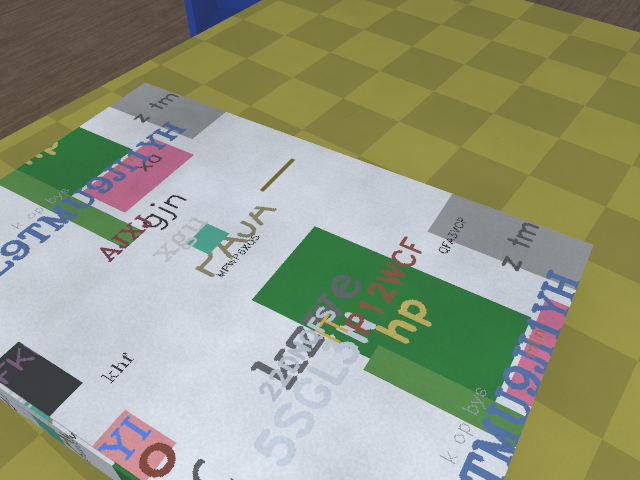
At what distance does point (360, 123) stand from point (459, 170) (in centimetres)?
5.5

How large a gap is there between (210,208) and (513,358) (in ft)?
0.383

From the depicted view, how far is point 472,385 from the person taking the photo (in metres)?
0.165

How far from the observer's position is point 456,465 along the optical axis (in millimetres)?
149

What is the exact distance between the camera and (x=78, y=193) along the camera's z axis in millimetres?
223

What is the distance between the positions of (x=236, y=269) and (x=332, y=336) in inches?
1.64

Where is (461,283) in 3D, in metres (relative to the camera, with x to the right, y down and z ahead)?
(0.046, 0.014, 0.191)

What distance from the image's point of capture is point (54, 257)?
0.656ft

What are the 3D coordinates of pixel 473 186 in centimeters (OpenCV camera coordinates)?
(6.5, -2.3, 24.9)

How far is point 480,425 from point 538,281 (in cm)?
5.7

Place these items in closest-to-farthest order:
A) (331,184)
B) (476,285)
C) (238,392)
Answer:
(238,392)
(476,285)
(331,184)

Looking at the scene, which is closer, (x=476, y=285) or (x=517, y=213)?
(x=476, y=285)

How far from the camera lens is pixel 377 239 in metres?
0.205

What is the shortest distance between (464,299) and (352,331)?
0.038 meters

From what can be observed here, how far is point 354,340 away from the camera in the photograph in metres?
0.176

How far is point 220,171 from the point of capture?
23.1 cm

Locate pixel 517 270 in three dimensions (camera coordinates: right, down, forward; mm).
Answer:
(66, 10, 194)

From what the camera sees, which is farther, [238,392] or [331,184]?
[331,184]

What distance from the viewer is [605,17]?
1.857 m

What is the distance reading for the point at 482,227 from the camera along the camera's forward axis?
0.683ft

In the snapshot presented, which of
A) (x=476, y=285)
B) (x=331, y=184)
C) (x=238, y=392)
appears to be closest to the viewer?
(x=238, y=392)

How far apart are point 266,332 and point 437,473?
6.3 centimetres
